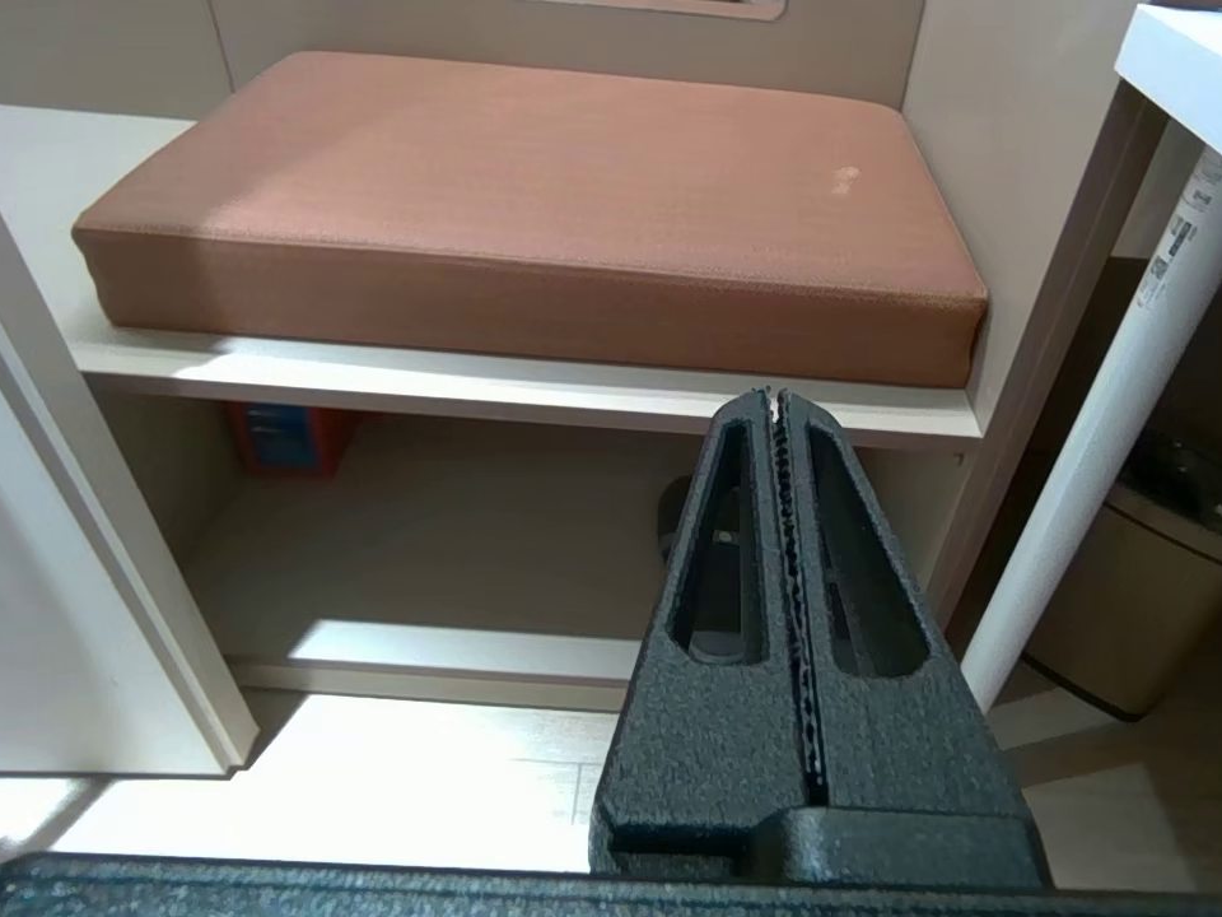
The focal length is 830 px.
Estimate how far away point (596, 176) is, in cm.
69.8
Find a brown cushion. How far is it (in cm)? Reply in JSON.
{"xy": [536, 191], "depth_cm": 66.4}
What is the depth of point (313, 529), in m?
0.957
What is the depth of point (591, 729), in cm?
87.4
